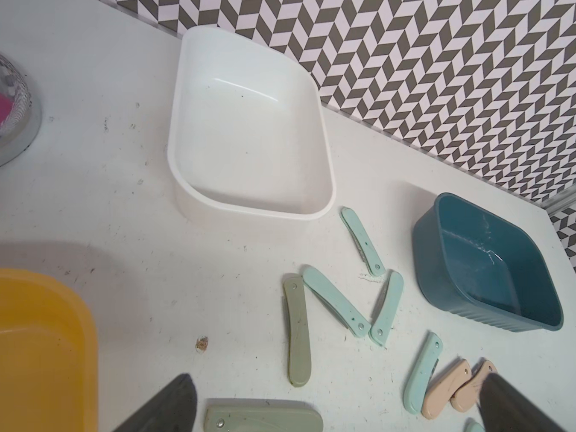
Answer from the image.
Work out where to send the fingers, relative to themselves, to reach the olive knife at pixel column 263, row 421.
That's 0.053 metres left, 0.164 metres down and 0.080 metres forward.
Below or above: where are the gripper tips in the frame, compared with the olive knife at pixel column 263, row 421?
In the frame, the gripper tips are above the olive knife at pixel column 263, row 421.
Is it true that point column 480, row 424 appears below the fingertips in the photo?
Yes.
